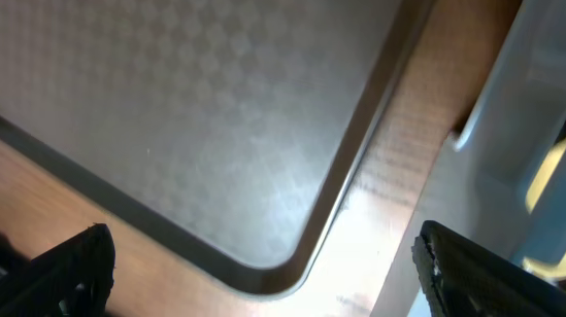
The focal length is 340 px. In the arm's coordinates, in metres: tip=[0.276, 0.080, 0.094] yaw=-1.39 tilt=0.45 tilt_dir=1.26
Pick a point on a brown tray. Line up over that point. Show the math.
Brown tray: pixel (180, 70)
Going straight down, the gripper lands at: (333, 154)
Gap right in the picture ≈ -0.103 m
Gap up in the picture ≈ 0.045 m
Picture right, in the arm's axes = (cos(yaw), sin(yaw)) = (cos(-1.39), sin(-1.39)) = (0.180, -0.984)
Picture up, in the arm's axes = (-sin(yaw), cos(yaw)) = (0.984, 0.180)
Move = gap right × picture right + gap up × picture up = -0.103 × (0.180, -0.984) + 0.045 × (0.984, 0.180) = (0.026, 0.109) m
Goal = tip + move = (0.276, 0.080) + (0.026, 0.109) = (0.302, 0.189) m
Distance to move = √(0.026² + 0.109²) = 0.112 m
Lined up before the move (within 0.02 m)? 0.112 ≥ 0.02, so no
